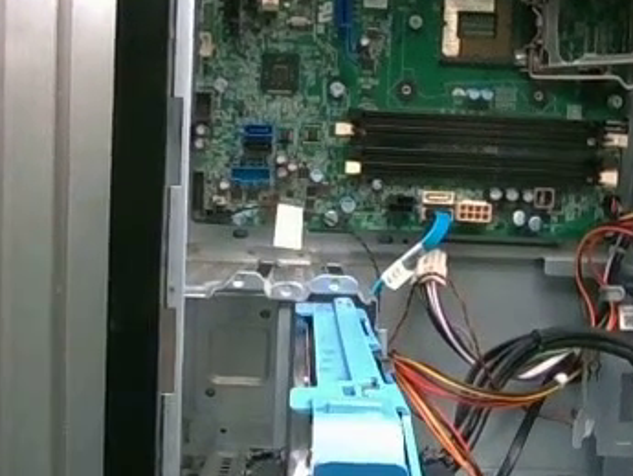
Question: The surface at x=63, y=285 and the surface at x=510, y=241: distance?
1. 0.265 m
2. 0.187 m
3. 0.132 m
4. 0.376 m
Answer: 1

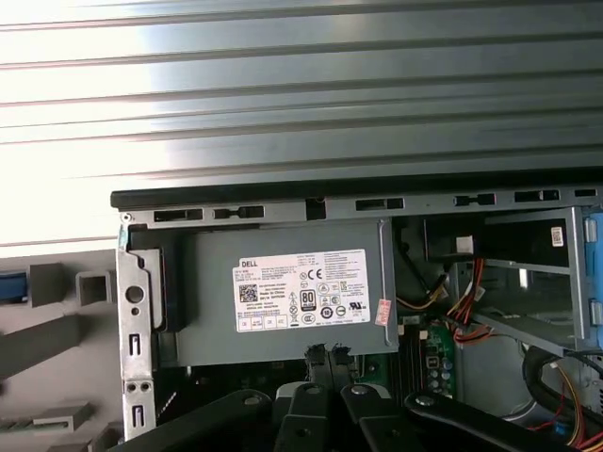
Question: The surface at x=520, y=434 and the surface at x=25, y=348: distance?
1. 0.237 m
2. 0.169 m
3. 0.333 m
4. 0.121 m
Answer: 3

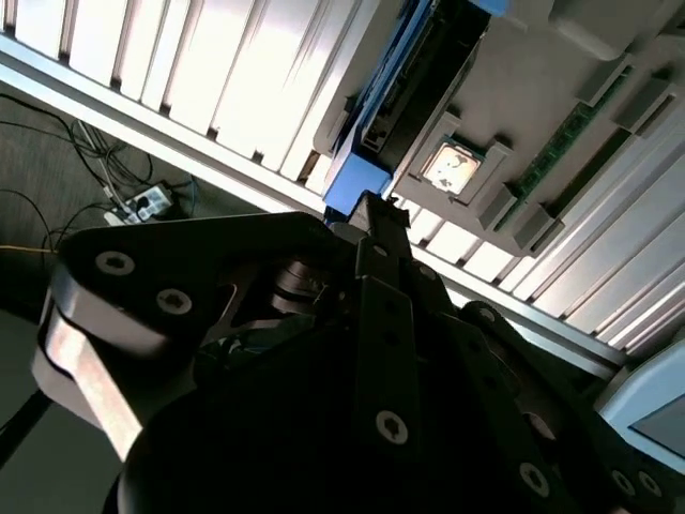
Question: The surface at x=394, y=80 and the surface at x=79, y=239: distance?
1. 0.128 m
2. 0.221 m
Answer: 1

